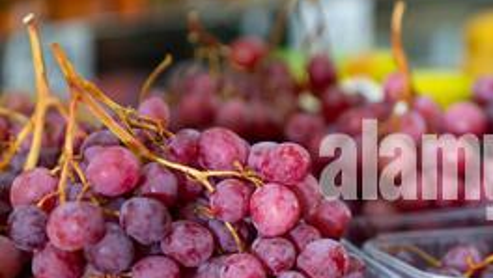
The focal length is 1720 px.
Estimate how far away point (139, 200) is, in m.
0.767
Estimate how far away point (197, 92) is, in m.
0.999
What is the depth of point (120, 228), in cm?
76.8
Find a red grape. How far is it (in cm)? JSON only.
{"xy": [75, 226], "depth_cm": 75.6}
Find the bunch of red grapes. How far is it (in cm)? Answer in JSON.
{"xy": [183, 247], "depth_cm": 77.0}
